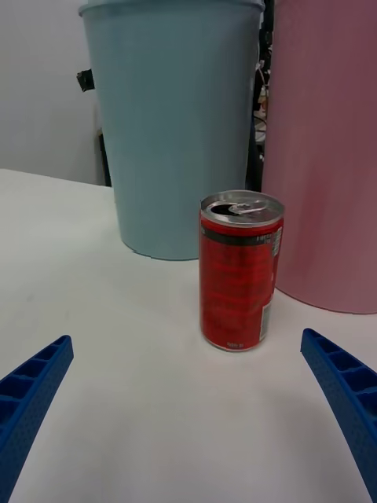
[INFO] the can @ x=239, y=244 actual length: 11.0 cm
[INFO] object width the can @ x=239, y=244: 4.8 cm
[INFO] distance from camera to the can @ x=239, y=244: 17.2 cm
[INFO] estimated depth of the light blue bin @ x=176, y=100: 24.4 cm
